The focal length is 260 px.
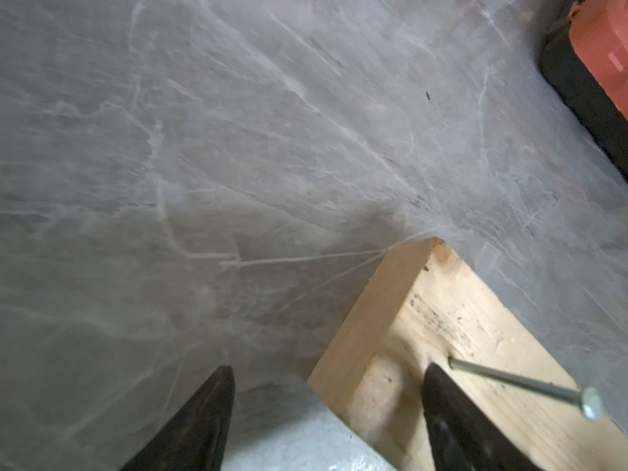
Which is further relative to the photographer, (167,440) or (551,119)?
(551,119)

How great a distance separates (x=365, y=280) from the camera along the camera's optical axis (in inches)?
5.60

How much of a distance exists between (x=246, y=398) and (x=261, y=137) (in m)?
0.115

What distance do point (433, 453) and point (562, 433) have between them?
79mm

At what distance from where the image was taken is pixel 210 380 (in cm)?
8.7

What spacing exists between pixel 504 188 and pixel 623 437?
0.478 feet

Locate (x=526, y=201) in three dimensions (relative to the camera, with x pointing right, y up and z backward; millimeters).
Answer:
(168, 25, -201)

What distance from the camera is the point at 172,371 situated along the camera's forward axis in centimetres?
10.8

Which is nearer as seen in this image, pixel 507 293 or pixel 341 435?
pixel 341 435

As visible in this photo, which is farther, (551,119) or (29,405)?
(551,119)

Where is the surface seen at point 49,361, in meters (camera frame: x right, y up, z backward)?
(-0.092, -0.041, -0.097)

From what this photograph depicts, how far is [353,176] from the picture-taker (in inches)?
6.02

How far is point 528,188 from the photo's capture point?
204mm

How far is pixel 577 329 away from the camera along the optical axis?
191mm

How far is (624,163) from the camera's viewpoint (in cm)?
24.8

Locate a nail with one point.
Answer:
(521, 385)

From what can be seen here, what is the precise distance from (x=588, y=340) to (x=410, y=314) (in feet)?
0.657

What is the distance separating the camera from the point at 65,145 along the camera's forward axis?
0.111 meters
